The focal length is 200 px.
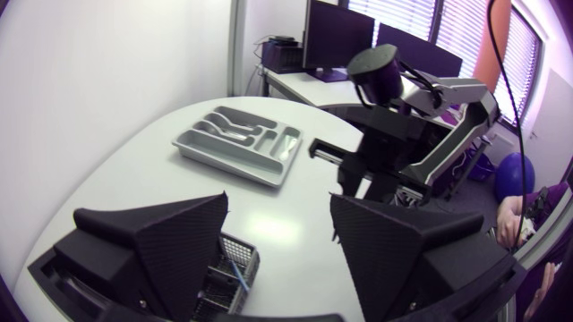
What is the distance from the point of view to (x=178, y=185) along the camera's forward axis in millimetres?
503

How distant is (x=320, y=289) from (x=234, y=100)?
85.9 cm

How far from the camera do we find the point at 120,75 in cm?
52.7

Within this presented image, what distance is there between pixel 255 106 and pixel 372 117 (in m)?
0.77

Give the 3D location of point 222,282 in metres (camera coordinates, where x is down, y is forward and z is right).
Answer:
(0.214, 0.258, -0.087)

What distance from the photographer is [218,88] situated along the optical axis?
1264 mm

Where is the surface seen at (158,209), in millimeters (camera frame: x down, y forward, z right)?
(23, 60, -42)

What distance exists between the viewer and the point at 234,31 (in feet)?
2.65

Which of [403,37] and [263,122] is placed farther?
[403,37]

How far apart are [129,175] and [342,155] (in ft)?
1.98

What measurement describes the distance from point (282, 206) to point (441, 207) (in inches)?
70.17

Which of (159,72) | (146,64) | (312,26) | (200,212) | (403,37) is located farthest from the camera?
(403,37)

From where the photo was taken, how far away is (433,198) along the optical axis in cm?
144.5

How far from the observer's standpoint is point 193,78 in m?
0.97

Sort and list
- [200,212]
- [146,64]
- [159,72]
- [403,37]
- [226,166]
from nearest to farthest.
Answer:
[200,212], [226,166], [146,64], [159,72], [403,37]

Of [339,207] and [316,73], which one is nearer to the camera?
[339,207]

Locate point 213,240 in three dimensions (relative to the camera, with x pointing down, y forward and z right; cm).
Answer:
(4.4, 8.5, -3.0)

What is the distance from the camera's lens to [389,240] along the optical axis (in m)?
0.05

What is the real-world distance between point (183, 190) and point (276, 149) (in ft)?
1.02

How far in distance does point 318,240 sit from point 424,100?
0.36 metres

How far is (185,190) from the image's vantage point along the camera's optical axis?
49.5 centimetres

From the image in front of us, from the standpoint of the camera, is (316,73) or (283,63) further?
(316,73)

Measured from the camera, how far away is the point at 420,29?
64.63 inches
